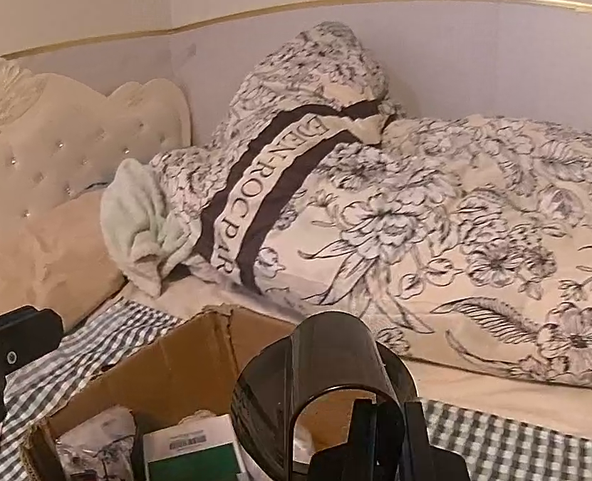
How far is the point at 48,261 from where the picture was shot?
2.470 feet

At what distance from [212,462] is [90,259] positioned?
0.580 m

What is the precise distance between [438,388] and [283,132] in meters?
0.458

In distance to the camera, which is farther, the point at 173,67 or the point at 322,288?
the point at 173,67

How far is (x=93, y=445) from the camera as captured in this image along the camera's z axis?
1.015 ft

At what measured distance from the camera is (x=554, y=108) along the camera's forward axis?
0.999 metres

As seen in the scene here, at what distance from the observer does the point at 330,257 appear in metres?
0.588

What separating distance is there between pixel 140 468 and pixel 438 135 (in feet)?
2.393

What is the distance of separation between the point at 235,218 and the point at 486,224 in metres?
0.363

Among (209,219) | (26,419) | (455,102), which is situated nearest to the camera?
(26,419)

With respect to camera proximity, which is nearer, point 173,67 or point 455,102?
point 455,102

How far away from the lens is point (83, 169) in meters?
1.449

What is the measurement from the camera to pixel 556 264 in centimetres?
49.9

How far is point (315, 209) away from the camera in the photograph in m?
0.623

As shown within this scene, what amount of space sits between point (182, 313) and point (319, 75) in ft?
1.842

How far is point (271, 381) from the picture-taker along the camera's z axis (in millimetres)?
128

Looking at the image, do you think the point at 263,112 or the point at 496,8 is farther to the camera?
the point at 496,8

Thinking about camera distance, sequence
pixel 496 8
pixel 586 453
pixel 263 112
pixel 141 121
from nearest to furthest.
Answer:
pixel 586 453 < pixel 263 112 < pixel 496 8 < pixel 141 121

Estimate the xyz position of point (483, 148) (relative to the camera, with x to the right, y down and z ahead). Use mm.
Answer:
(298, -158, 664)

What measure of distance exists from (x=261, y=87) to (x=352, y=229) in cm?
49.9

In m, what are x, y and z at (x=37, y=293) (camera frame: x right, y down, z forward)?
(-0.465, 0.075, 0.682)

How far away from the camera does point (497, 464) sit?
0.385 metres

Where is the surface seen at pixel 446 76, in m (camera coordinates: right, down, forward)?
(0.408, -0.484, 1.157)
